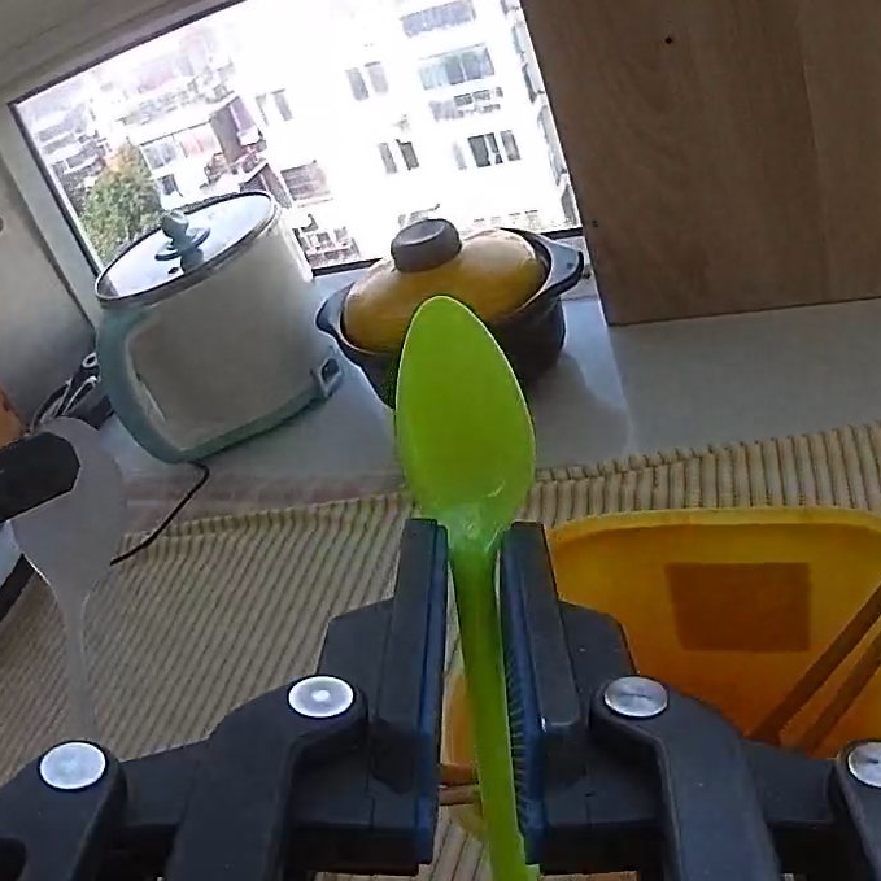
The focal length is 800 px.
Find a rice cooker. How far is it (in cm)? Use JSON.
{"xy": [210, 345], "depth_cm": 57.8}
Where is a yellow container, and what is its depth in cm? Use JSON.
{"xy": [723, 597], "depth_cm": 25.5}
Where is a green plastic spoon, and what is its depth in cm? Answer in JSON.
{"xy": [463, 427], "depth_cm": 13.3}
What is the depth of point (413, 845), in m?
0.06
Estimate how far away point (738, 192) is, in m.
0.52
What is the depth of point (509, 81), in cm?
64.0
